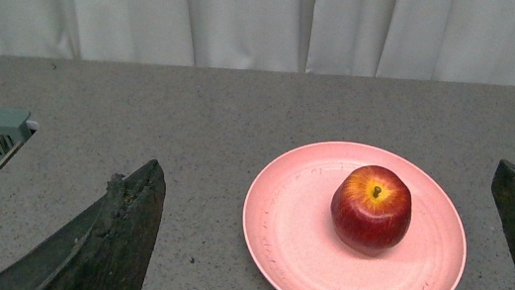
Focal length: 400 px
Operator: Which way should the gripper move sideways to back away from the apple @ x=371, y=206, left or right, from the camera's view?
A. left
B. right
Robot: A
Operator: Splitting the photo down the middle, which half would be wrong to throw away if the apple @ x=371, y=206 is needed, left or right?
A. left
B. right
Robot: B
